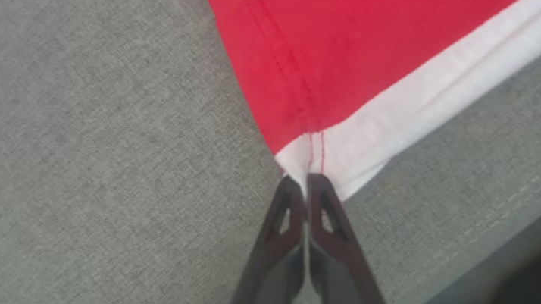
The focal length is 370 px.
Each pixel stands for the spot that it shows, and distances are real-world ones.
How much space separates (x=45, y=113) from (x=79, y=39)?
0.035 metres

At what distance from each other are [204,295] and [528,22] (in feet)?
0.504

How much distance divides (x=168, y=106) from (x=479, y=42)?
0.394 ft

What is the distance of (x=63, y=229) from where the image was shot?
16.2cm

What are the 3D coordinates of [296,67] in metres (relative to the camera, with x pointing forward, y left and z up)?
(0.128, -0.009, 0.029)

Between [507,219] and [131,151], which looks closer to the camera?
[507,219]

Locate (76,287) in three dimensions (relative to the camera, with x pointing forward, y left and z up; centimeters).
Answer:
(15.8, 7.8, -5.5)

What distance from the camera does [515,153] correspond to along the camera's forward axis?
13.3 cm

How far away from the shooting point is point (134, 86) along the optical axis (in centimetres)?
16.1

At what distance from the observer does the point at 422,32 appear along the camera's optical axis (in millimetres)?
121

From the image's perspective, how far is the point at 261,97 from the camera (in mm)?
130

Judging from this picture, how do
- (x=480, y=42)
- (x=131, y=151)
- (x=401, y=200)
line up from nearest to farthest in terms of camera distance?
(x=480, y=42) → (x=401, y=200) → (x=131, y=151)

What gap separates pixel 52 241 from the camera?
163mm

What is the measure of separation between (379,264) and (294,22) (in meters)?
0.094

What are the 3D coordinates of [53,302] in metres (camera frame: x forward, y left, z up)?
(0.160, 0.089, -0.062)

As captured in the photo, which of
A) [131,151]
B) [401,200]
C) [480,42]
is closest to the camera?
[480,42]

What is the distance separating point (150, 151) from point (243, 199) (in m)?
0.044

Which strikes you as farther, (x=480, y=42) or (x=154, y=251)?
(x=154, y=251)

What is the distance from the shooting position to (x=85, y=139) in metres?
0.164

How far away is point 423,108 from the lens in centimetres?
12.1

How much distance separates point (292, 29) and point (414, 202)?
3.10 inches

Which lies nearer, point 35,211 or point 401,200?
point 401,200

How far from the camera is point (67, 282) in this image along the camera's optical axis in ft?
0.522
